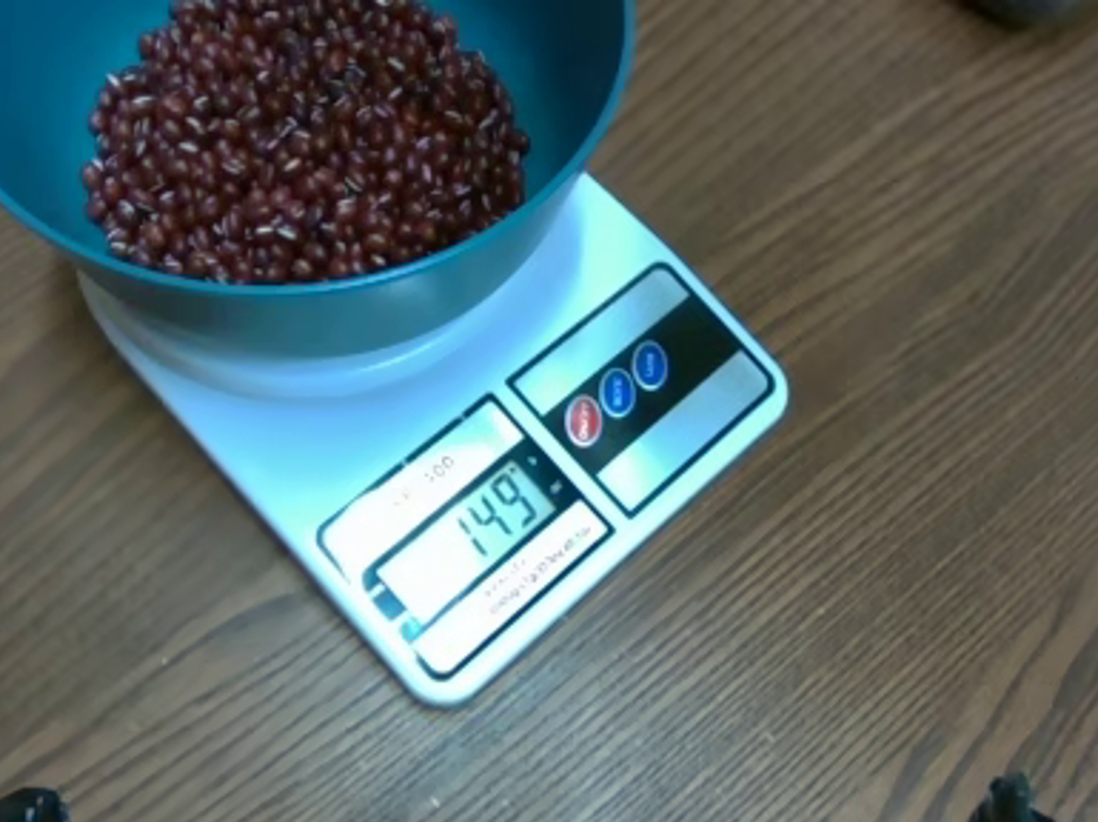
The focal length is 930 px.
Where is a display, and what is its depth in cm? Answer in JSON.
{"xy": [500, 512], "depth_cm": 26.9}
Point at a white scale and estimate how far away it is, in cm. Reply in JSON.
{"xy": [466, 460], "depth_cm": 27.1}
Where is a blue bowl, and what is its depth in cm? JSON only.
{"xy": [18, 55], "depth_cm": 24.0}
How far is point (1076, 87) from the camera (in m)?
0.364
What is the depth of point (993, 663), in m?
0.282
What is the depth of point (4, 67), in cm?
23.4
